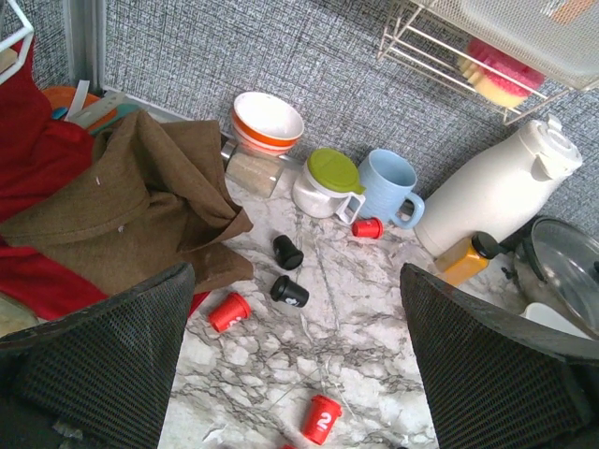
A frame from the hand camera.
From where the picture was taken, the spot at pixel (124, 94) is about 0.570m away.
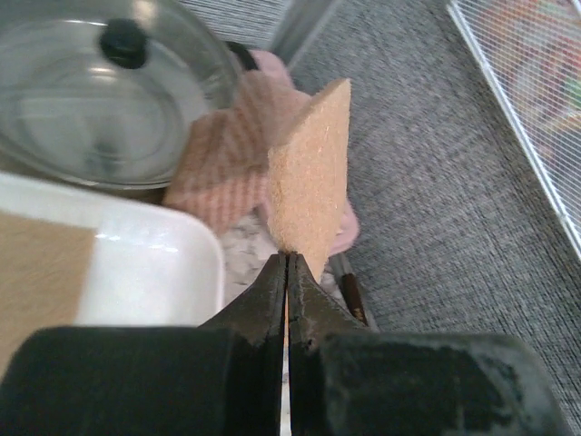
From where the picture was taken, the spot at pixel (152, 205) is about 0.323m away.
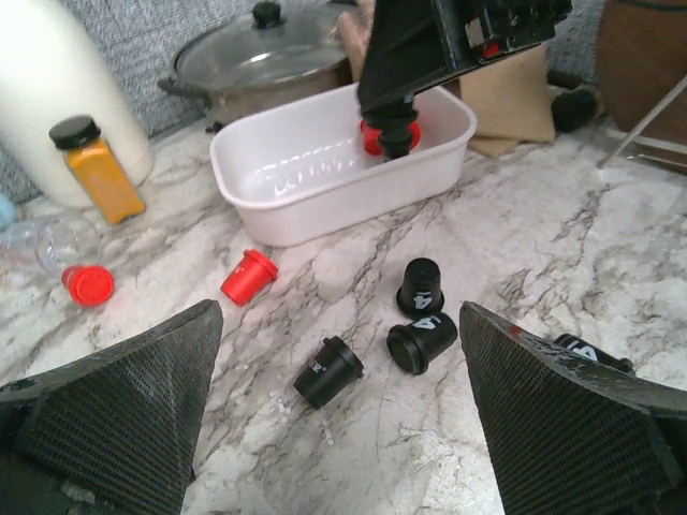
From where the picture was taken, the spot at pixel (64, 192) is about 0.466m away.
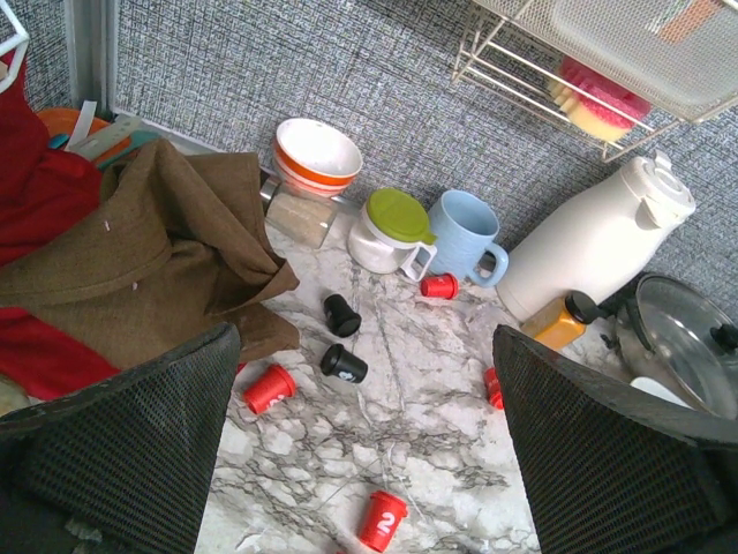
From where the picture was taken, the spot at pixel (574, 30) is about 0.367m away.
